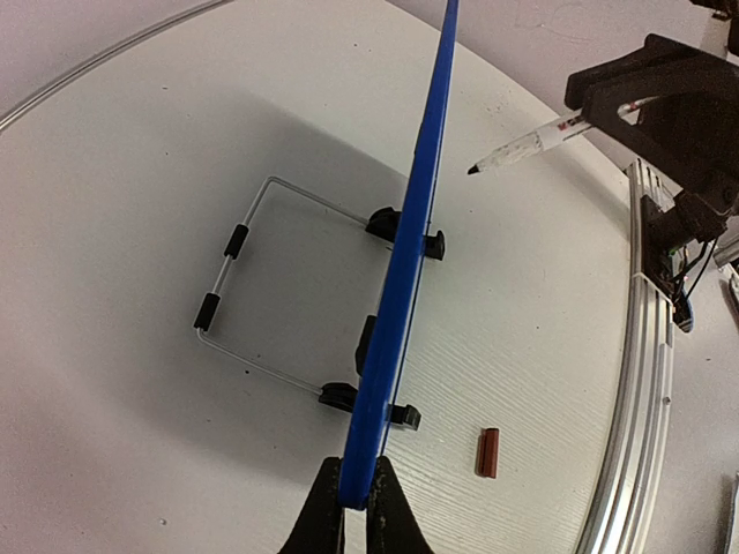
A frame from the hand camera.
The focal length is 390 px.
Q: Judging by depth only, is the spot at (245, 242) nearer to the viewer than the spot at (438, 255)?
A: yes
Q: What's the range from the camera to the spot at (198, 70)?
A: 387 mm
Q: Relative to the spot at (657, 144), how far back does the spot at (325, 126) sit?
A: 267 mm
